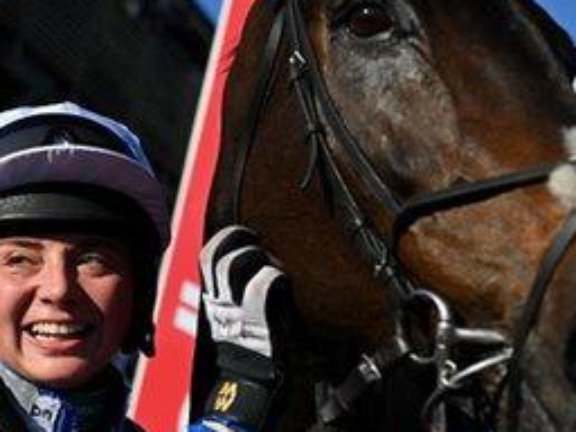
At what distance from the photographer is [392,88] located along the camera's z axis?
2.50m

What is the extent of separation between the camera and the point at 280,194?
273 centimetres

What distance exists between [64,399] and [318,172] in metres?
0.58

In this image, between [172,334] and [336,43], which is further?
[172,334]

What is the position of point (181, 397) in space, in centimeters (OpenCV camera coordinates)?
(-32, 53, 460)

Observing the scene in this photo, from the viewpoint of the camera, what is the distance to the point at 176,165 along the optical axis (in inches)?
859

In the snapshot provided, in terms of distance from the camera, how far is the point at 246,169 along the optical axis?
284 centimetres

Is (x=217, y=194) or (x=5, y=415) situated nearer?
(x=5, y=415)

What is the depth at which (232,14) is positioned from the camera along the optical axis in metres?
4.71

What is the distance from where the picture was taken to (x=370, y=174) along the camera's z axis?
2.49 meters

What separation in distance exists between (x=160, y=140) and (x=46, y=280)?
18.8m

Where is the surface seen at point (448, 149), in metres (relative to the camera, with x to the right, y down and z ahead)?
(0.25, -0.10, 2.39)

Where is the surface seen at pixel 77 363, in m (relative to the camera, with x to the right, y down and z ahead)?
(-0.32, 0.22, 2.35)

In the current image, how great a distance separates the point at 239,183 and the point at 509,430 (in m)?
0.88

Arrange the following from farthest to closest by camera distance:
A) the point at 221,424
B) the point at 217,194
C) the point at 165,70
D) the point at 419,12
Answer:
1. the point at 165,70
2. the point at 217,194
3. the point at 419,12
4. the point at 221,424

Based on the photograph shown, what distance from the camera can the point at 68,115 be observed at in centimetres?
253

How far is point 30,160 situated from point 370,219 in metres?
0.55

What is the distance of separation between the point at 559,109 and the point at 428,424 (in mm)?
513

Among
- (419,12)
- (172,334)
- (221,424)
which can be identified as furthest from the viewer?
(172,334)

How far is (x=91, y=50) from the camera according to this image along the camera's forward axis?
60.6ft

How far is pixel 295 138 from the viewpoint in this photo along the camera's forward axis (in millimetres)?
2707

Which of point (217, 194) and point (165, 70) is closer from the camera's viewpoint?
point (217, 194)

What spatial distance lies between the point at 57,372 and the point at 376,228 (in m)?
0.56
